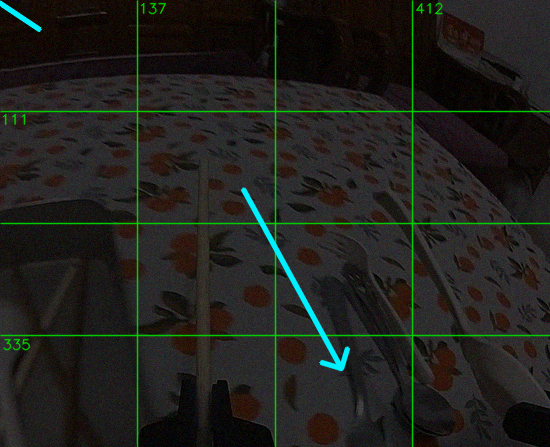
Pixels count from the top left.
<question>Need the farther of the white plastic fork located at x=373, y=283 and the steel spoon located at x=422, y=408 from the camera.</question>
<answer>Of the white plastic fork located at x=373, y=283 and the steel spoon located at x=422, y=408, the one farther from the camera is the white plastic fork.</answer>
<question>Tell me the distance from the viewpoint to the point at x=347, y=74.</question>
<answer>In this image, the depth of the point at x=347, y=74 is roughly 81.8 cm.</answer>
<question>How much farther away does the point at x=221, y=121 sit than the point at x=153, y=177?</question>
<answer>Subtracting the depth of the point at x=153, y=177 from that of the point at x=221, y=121 gives 13.4 cm.</answer>
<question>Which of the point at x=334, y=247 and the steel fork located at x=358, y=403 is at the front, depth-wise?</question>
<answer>Depth-wise, of the point at x=334, y=247 and the steel fork located at x=358, y=403, the nearer is the steel fork located at x=358, y=403.</answer>
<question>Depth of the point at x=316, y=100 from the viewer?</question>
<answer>The point at x=316, y=100 lies at roughly 64.9 cm from the camera.</answer>
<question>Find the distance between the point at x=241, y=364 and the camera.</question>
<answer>The z-distance from the camera to the point at x=241, y=364 is 22.3 cm.</answer>
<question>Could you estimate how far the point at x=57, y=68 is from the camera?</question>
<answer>The image puts the point at x=57, y=68 at a depth of 91.8 cm.</answer>
